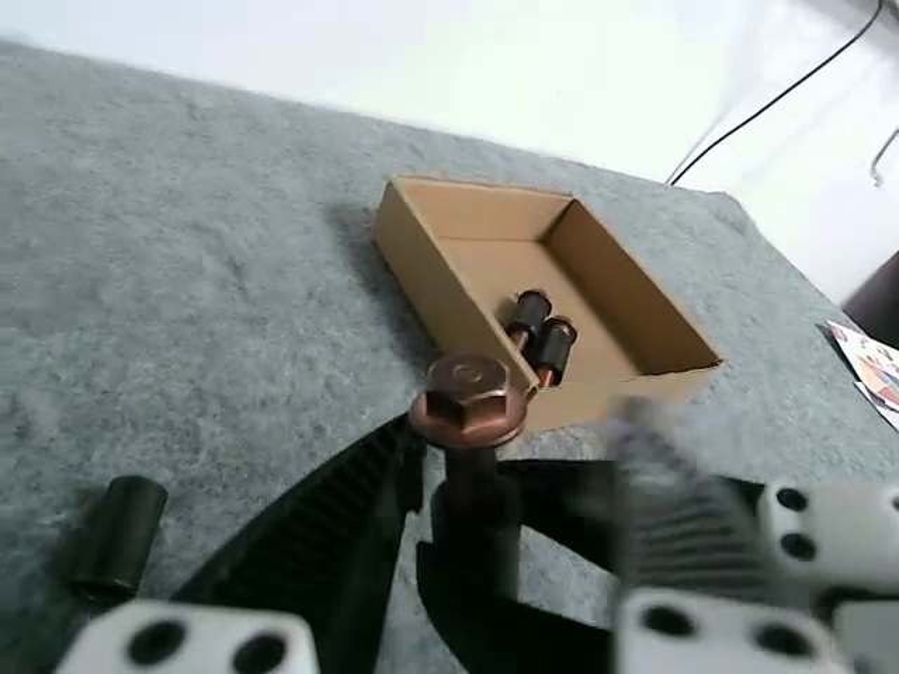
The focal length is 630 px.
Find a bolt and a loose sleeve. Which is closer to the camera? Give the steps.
Bolt: at (467, 398), depth ≈ 10.2 cm
Loose sleeve: at (120, 534), depth ≈ 18.0 cm
Depths: 10.2 < 18.0
Answer: bolt
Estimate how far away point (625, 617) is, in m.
0.074
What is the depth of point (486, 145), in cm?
54.2
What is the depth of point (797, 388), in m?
0.457
